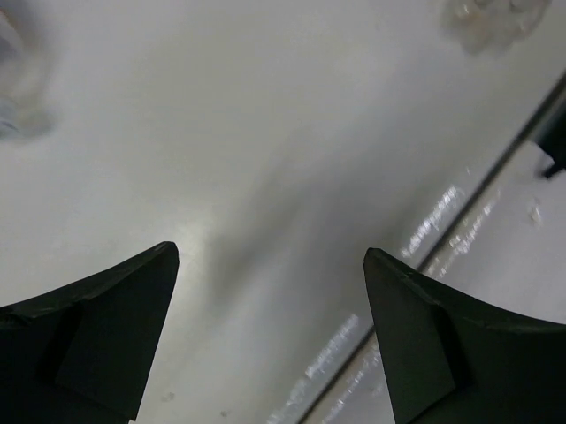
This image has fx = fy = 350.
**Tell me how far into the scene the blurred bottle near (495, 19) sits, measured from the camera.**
10.7 in.

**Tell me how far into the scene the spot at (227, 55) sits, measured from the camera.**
10.0 in.

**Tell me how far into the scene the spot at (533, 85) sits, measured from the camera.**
10.7 in.

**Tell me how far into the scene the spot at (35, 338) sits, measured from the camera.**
2.6 in.

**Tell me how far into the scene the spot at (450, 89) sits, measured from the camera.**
10.5 in.

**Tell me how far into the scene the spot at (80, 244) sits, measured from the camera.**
9.5 in.

